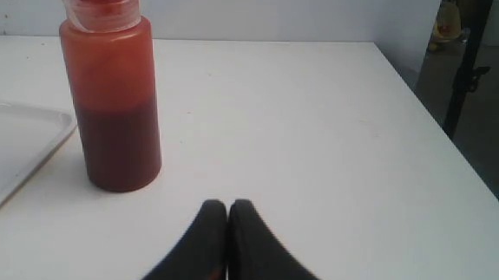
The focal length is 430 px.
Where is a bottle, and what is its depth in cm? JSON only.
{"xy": [112, 86], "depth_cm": 32.3}
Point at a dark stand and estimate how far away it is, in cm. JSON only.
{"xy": [469, 55], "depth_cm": 74.0}
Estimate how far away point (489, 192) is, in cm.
39.9
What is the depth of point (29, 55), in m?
0.63
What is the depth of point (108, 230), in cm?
34.5
